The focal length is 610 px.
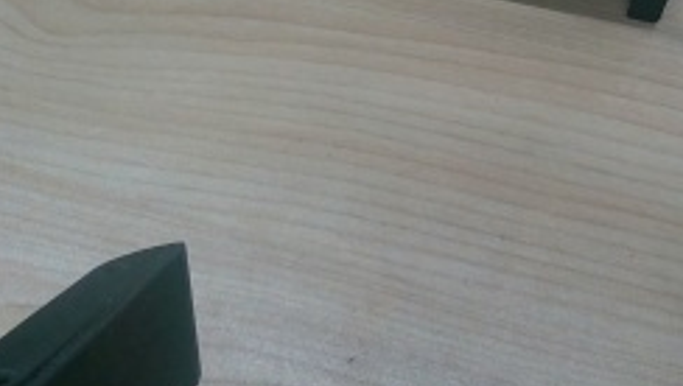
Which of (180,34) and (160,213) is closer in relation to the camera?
(160,213)

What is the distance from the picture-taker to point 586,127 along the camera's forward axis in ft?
0.53

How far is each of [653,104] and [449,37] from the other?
0.209 ft

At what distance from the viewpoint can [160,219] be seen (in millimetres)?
159

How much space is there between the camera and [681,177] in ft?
0.49

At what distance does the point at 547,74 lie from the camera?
0.573 feet

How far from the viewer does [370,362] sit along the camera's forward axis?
5.16 inches

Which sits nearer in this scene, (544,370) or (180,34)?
(544,370)

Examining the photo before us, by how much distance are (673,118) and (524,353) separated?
0.275 ft

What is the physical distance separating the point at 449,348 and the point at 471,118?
67 millimetres

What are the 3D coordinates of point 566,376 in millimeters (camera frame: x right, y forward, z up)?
(49, 124, -40)

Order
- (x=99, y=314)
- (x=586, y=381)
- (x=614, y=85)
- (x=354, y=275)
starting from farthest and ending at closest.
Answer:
(x=614, y=85) → (x=354, y=275) → (x=586, y=381) → (x=99, y=314)

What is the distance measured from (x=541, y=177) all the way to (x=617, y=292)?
1.42 inches

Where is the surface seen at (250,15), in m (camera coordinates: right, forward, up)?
(-0.028, 0.201, 0.056)

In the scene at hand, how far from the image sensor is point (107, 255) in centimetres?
15.3

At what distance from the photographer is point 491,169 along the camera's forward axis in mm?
157

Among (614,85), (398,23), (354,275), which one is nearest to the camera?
(354,275)

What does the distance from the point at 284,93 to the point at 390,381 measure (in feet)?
0.29

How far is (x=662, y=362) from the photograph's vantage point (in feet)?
0.40

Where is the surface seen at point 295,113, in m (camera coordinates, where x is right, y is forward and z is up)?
(-0.012, 0.175, 0.022)

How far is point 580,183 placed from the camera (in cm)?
15.2

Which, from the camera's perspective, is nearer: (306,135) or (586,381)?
(586,381)

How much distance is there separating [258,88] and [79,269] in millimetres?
69
